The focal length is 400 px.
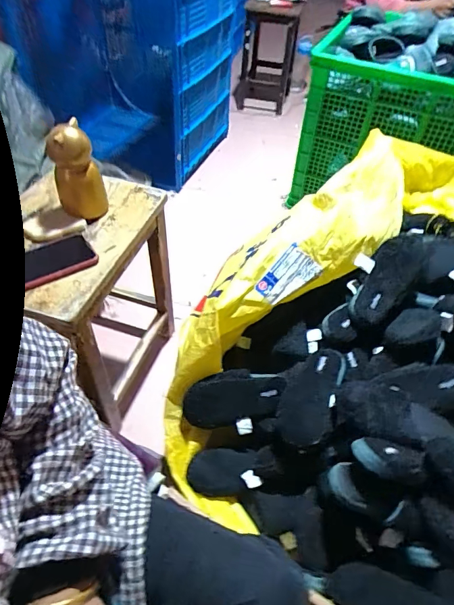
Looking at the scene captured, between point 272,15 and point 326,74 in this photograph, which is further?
point 272,15

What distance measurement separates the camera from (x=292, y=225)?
87.2cm

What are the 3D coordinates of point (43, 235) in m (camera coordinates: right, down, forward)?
(-0.305, -0.112, 0.658)

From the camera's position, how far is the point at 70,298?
590 mm

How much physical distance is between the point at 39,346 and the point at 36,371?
0.023 metres

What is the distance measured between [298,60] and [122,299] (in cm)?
187.3

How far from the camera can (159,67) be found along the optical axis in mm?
2018

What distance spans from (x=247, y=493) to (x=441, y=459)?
345mm

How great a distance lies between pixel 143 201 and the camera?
788 mm

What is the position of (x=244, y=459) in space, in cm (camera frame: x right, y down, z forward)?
(3.6, 31.5, 79.4)

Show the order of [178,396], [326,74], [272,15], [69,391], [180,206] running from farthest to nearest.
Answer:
[272,15], [180,206], [326,74], [178,396], [69,391]

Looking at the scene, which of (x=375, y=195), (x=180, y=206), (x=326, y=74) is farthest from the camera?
(x=180, y=206)

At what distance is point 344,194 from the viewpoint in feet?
2.901

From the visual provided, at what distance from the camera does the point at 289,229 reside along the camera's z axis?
2.814ft

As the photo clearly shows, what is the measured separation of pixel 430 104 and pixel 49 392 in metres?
1.260

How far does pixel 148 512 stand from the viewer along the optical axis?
451mm

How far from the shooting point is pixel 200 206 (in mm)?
1597

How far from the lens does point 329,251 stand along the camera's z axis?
0.830 m

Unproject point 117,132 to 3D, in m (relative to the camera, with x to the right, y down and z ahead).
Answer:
(-0.512, -0.792, 1.845)

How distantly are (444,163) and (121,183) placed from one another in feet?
2.980

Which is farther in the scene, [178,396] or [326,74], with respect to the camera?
[326,74]

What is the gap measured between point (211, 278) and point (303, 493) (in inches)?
39.21

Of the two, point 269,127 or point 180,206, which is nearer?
point 180,206
